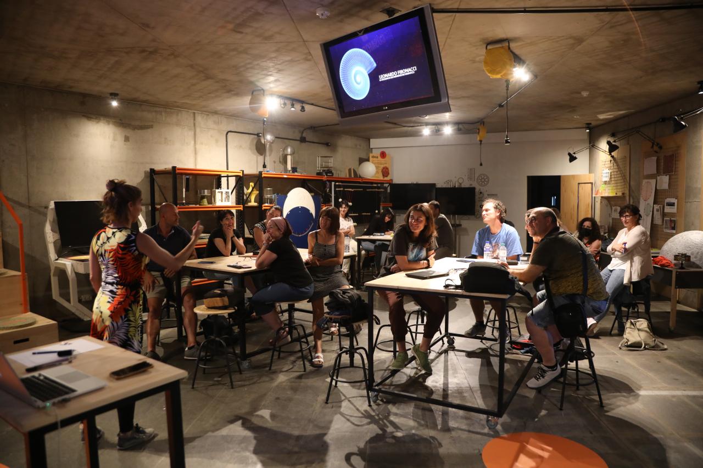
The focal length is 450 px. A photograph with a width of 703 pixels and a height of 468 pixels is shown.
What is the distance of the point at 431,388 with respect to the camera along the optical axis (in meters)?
3.74

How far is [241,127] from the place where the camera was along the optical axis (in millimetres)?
8297

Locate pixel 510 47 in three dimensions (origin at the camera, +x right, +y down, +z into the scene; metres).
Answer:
(1.56, -1.83, 4.45)

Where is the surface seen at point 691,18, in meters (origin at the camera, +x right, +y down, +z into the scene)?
(2.77, -1.76, 3.70)

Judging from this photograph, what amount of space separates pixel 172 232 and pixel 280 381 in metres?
2.10

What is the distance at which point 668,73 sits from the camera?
536 cm

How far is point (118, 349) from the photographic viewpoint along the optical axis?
2078 millimetres

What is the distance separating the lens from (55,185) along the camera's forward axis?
5.90 metres

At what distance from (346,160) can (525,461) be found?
8.83m

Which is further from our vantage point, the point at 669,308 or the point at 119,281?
the point at 669,308

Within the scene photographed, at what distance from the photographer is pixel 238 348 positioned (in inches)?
187

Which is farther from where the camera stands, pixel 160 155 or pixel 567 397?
pixel 160 155

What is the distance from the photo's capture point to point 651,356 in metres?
4.50

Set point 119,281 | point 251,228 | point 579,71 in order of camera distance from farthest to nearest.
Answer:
point 251,228, point 579,71, point 119,281

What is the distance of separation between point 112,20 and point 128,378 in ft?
10.4

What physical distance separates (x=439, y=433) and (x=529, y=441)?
563 millimetres

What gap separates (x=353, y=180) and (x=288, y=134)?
1.84 meters

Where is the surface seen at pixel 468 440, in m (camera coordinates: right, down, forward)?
(0.75, 1.33, 2.91)

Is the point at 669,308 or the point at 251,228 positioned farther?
the point at 251,228

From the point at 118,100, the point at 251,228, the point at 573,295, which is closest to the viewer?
the point at 573,295

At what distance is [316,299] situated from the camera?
14.6 feet

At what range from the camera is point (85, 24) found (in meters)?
3.75

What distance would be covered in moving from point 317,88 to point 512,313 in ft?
13.5
